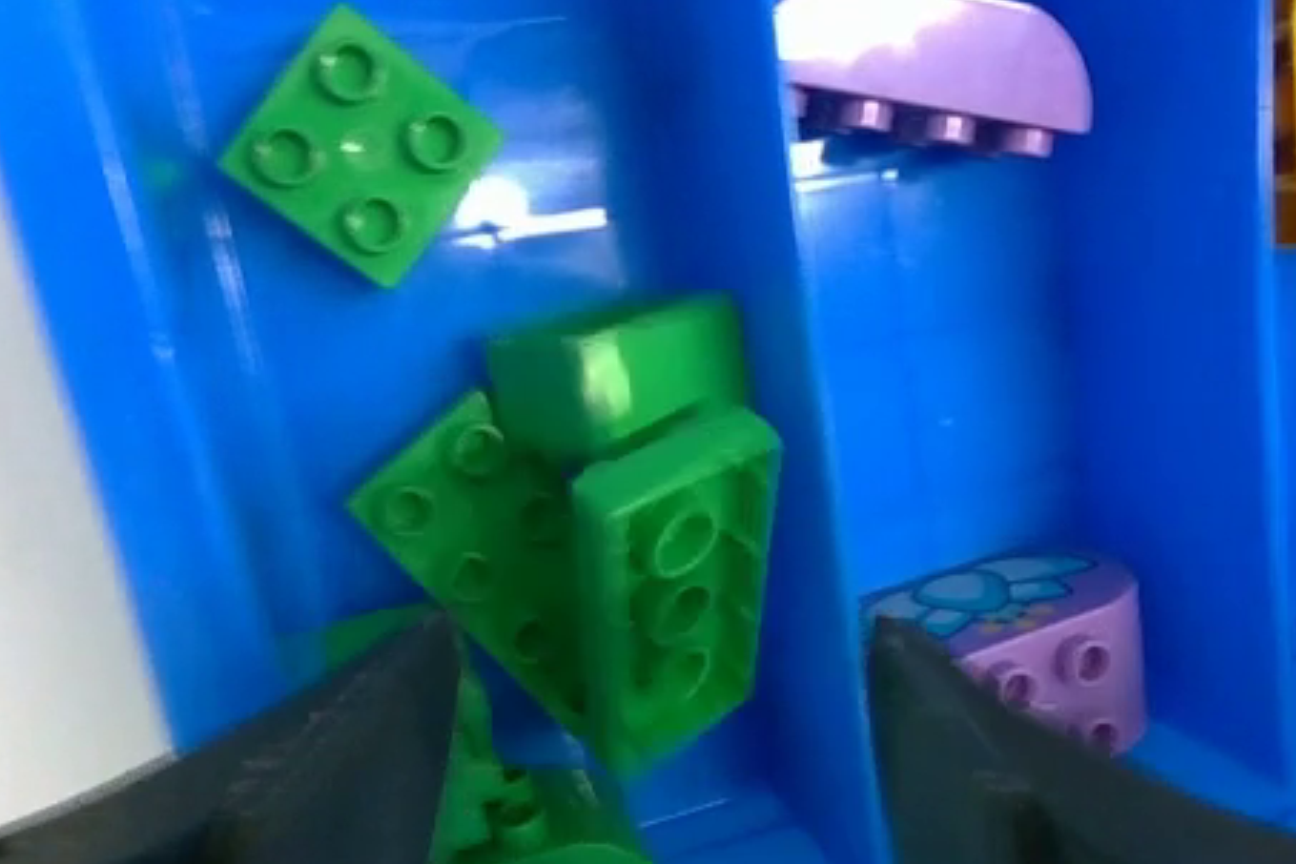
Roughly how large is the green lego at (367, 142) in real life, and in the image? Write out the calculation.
Physical size ≈ 3.1 cm
Opposite edges: (302, 228), (424, 69)
Size in pixels = √((424 − 302)² + (228 − 69)²) = 200 px
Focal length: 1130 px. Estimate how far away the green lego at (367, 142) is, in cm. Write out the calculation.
Distance from the camera = focal length × physical size / size in pixels = 1130 × 3.1 / 200 = 17.5 cm
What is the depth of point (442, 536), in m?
0.199
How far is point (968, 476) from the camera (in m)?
0.241
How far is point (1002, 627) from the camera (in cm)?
21.6
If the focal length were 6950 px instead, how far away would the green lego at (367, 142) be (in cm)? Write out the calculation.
Distance from the camera = focal length × physical size / size in pixels = 6950 × 3.1 / 200 = 107.7 cm
